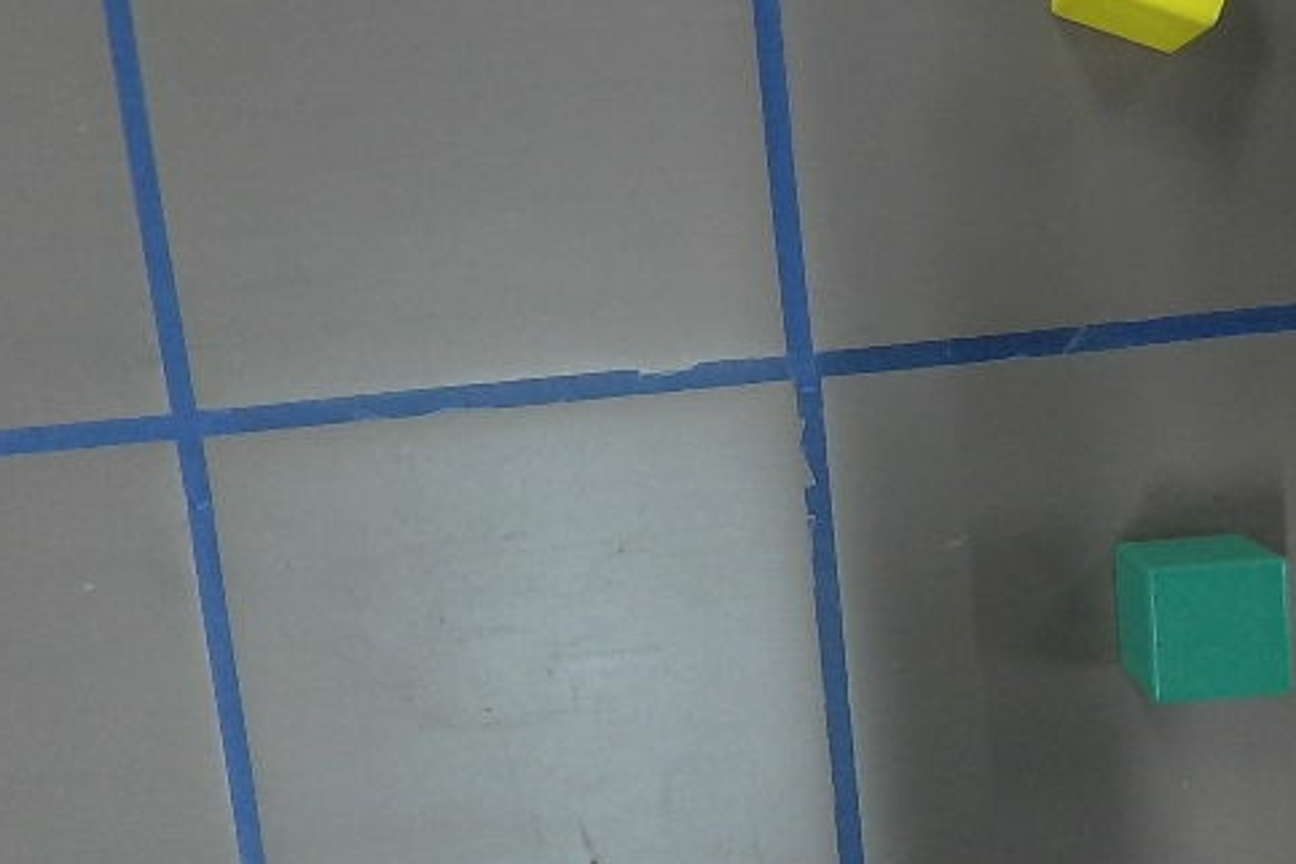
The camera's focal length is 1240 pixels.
Q1. Would the green cube near 1206,618 have to shift to the right or to the left to be centred horizontally in the shot?
A1. left

Q2. Is the green cube near 1206,618 narrow enough to fit in the gripper, which opens to 0.036 m? Write 1 for yes and 0 for no.
A2. 0

